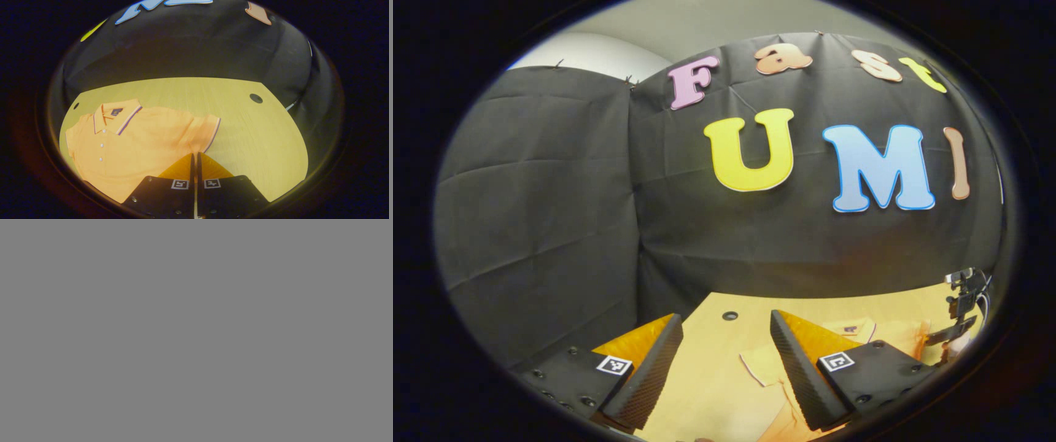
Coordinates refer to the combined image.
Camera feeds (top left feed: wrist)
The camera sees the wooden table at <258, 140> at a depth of 7.1in.
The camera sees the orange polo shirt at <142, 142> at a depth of 6.5in.
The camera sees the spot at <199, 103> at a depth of 10.3in.
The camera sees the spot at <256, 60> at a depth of 11.9in.
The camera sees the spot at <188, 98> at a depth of 10.8in.
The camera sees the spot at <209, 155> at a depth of 6.1in.
